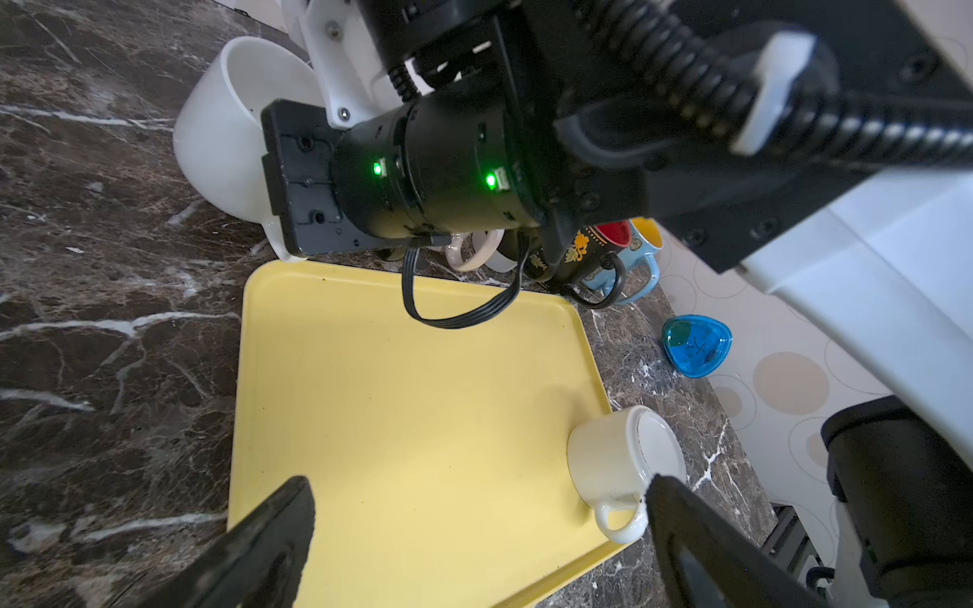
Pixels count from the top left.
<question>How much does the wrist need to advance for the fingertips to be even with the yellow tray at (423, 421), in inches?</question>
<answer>6.1</answer>
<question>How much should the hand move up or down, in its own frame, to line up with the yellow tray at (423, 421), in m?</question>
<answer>0.124 down</answer>
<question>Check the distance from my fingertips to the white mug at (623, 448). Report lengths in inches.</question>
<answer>10.2</answer>
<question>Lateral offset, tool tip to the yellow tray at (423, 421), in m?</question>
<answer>0.047 to the left</answer>
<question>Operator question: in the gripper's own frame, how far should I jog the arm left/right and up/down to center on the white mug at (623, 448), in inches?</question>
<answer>5.1 to the right, 6.3 down</answer>
